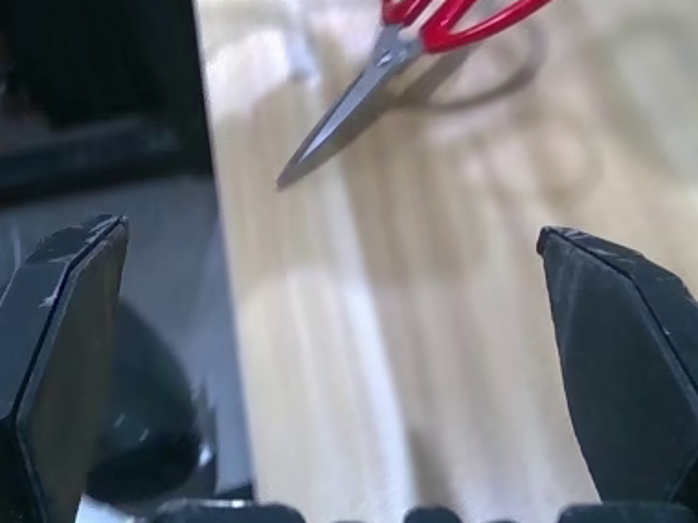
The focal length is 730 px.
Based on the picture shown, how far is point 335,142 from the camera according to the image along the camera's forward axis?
12.66 inches

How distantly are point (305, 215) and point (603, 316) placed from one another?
204 mm

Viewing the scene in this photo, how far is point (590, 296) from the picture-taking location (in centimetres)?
11.3

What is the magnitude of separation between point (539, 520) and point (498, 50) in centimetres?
21.0

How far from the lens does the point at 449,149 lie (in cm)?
31.8

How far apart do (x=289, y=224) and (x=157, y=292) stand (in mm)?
727

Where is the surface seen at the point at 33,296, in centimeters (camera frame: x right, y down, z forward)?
(-4.2, 0.5, 9.2)

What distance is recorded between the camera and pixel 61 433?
90 mm

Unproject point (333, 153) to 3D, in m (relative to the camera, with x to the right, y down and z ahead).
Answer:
(-0.008, -0.048, 0.319)

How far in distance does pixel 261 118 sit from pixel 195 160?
2.384ft

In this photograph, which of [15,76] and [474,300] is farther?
[15,76]

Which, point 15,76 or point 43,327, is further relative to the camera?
point 15,76

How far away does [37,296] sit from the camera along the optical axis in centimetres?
9.3

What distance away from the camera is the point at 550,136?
1.053 ft

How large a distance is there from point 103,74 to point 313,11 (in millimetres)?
762

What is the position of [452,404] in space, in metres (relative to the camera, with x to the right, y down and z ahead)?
(0.036, 0.050, 0.264)

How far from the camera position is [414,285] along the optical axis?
0.287 meters

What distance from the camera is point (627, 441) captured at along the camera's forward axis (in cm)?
10.0

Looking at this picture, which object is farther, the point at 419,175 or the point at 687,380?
the point at 419,175

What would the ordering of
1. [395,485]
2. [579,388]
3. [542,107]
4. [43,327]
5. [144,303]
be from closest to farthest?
[43,327]
[579,388]
[395,485]
[542,107]
[144,303]

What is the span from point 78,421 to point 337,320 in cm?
18.6

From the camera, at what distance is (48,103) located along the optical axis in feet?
3.448

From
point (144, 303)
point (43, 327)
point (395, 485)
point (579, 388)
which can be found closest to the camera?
point (43, 327)
